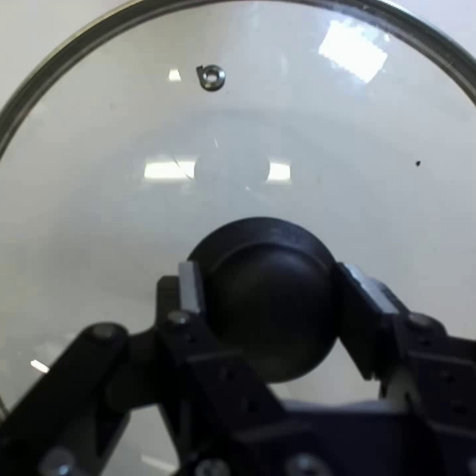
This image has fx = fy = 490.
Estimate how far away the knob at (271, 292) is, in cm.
16.5
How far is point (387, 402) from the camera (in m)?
0.105
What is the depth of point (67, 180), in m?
0.297
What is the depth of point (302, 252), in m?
0.160
